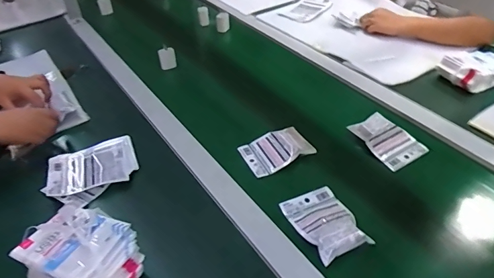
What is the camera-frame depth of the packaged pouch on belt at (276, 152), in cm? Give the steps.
Edge pixels: (247, 165), (303, 137)
Actual span across the line of sight: about 12.4 cm
Span in the image = sqrt((303 - 247)^2 + (165 - 137)^2) = 63 px
Focal length: about 390 px
Depth = focal length * actual span / span in the image = 390 * 12.4 / 63 = 76.8 cm
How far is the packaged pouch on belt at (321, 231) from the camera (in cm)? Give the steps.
Edge pixels: (278, 205), (375, 242)
Actual span across the line of sight: about 16.6 cm
Span in the image = sqrt((375 - 278)^2 + (242 - 205)^2) = 104 px
Depth = focal length * actual span / span in the image = 390 * 16.6 / 104 = 62.3 cm
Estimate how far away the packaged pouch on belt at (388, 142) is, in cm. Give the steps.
Edge pixels: (346, 127), (429, 150)
Actual span across the line of sight: about 17.1 cm
Span in the image = sqrt((429 - 346)^2 + (150 - 127)^2) = 86 px
Depth = focal length * actual span / span in the image = 390 * 17.1 / 86 = 77.5 cm
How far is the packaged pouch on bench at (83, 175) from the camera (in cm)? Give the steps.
Edge pixels: (40, 190), (137, 161)
Actual span across the line of sight: about 19.1 cm
Span in the image = sqrt((137 - 40)^2 + (190 - 161)^2) = 101 px
Depth = focal length * actual span / span in the image = 390 * 19.1 / 101 = 73.8 cm
